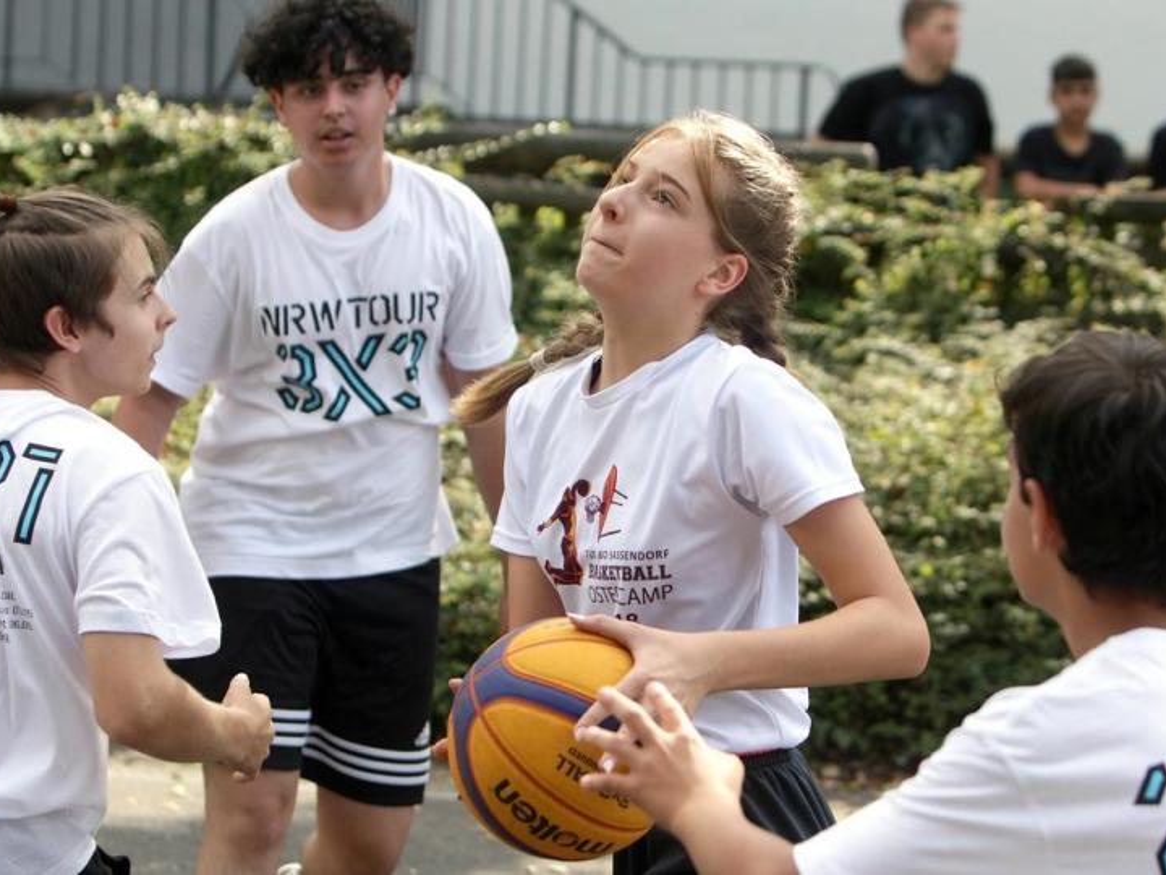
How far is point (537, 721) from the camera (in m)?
3.322
